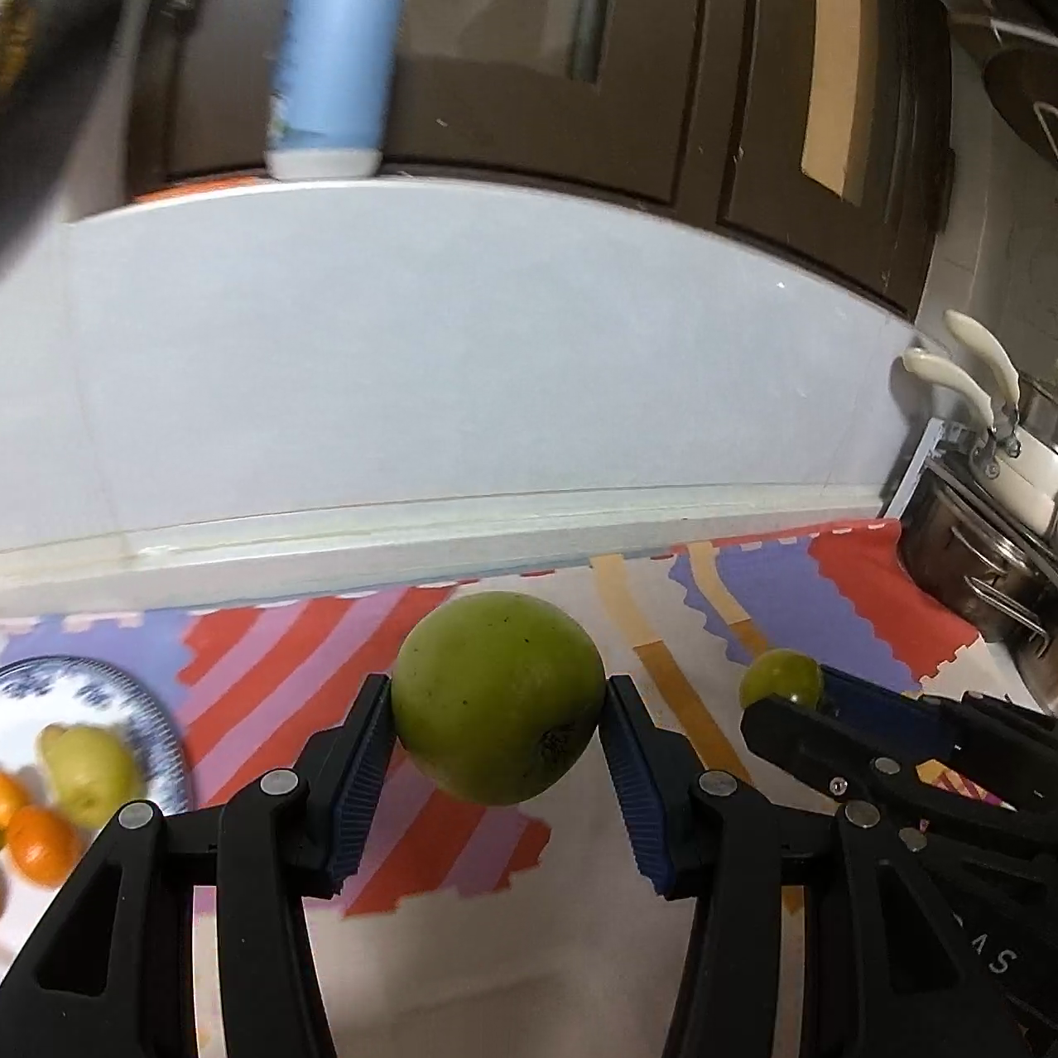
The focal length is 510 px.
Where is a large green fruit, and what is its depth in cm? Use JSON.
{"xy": [496, 680], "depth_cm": 9.6}
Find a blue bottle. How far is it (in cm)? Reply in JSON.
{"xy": [330, 142], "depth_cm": 16.9}
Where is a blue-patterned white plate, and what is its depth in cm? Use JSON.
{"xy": [96, 699], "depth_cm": 21.4}
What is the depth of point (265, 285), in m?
0.199
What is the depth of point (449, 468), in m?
0.300
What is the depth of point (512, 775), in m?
0.096
